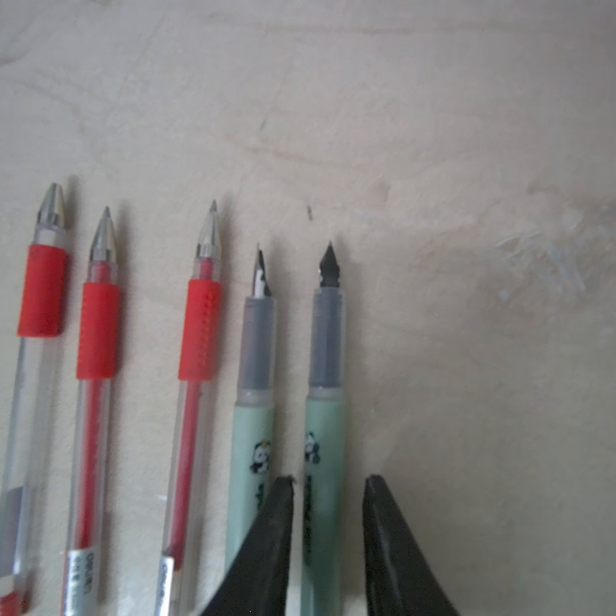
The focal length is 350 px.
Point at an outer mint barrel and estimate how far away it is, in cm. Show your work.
Position in the image: (324, 421)
Edge pixels: (304, 506), (341, 507)
Span in the image = sqrt((341 - 304)^2 + (507 - 506)^2) = 37 px
Actual span: about 1.0 cm
Distance = focal length * actual span / span in the image = 350 * 1.0 / 37 = 9.5 cm
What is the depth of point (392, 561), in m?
0.07
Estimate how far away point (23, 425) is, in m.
0.12
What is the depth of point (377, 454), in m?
0.10
